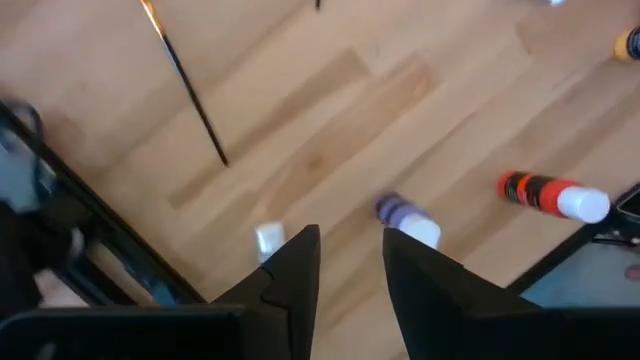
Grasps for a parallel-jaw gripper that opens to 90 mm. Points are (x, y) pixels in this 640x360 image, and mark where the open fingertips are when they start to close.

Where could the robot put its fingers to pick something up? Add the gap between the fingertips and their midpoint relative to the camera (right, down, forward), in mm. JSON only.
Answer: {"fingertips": [[549, 226], [571, 169]], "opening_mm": 52, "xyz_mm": [207, 13, 280]}

